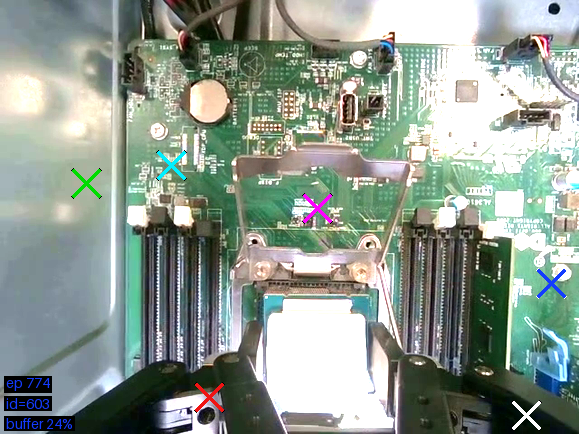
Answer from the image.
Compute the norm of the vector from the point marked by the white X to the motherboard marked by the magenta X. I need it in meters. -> 0.112m.
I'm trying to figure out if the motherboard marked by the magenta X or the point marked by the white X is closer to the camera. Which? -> The point marked by the white X.
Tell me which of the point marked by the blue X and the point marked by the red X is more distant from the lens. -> The point marked by the blue X.
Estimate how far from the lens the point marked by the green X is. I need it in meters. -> 0.147m.
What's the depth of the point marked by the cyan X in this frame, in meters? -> 0.172m.
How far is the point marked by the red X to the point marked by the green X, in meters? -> 0.103m.
